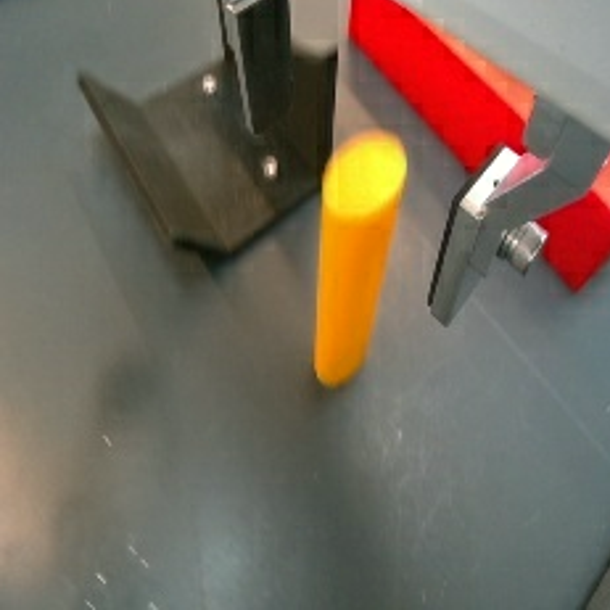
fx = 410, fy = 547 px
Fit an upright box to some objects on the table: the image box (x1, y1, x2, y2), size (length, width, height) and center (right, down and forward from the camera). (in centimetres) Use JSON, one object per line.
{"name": "yellow cylinder", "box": [314, 132, 407, 388], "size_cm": [14.7, 2.6, 10.1], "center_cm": [3.6, -5.8, 20.5]}

